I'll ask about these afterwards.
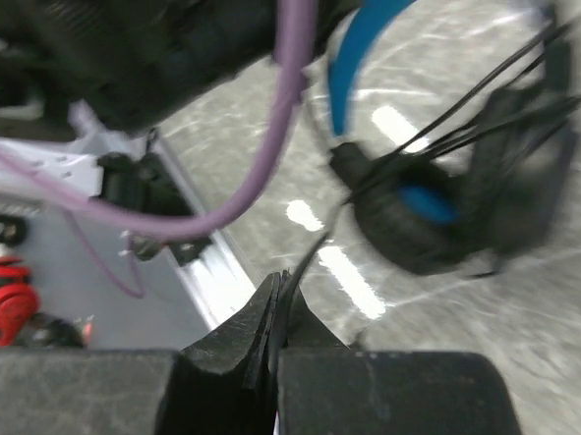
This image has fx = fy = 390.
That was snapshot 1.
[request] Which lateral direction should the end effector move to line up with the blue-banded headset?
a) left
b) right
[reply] b
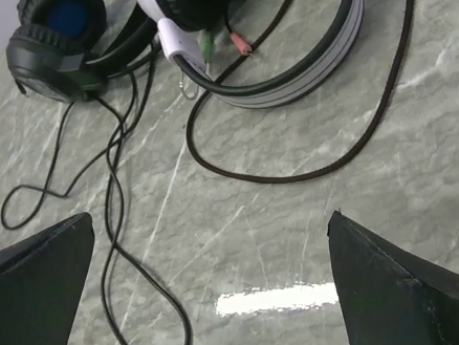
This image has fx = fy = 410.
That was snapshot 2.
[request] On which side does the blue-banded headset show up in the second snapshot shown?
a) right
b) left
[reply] b
